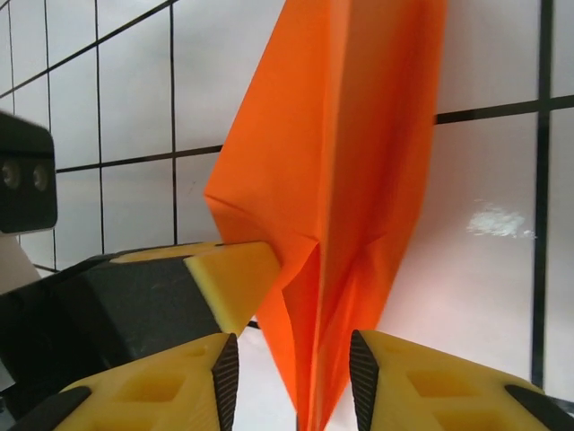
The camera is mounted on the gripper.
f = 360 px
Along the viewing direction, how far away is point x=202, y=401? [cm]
Roughly 6.2 cm
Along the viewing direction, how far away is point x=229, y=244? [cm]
Roughly 14.7 cm
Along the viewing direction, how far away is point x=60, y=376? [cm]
Roughly 11.4 cm
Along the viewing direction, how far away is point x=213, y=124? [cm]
Roughly 21.1 cm
